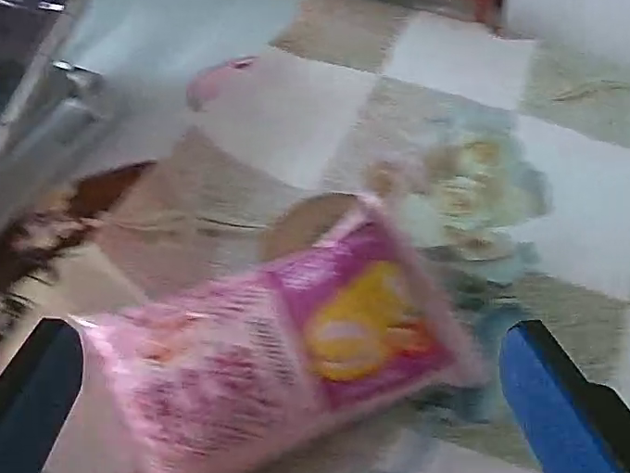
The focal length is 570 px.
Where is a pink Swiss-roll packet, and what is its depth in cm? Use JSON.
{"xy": [231, 373], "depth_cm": 13.4}
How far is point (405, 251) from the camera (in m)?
0.161
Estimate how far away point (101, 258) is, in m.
0.172
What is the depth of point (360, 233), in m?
0.159
